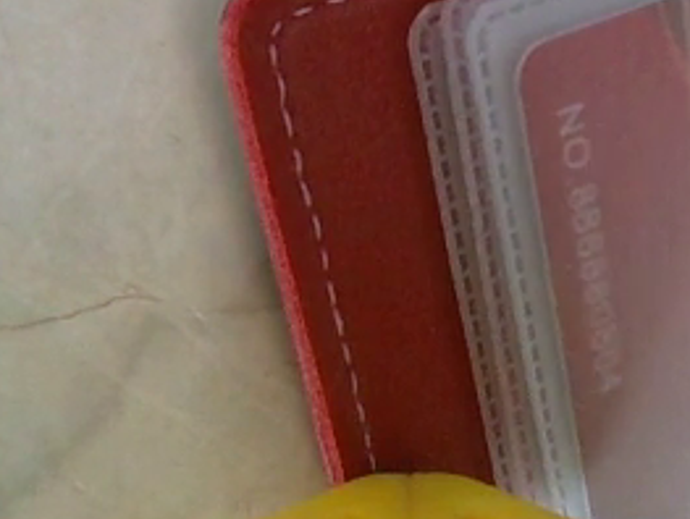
The camera sees point (245, 410) at a depth of 9 cm.
The depth at point (300, 69) is 8 cm.
Between point (541, 365) and point (628, 407), the distance is 1 cm.
The camera sees point (531, 446) at a depth of 9 cm.
The distance from the camera to point (541, 365) is 9 cm.
The estimated distance from point (381, 6) to point (253, 391) is 3 cm.
Point (531, 446) and point (300, 69) are 4 cm apart.
The camera's distance to point (253, 391) comes out to 9 cm.
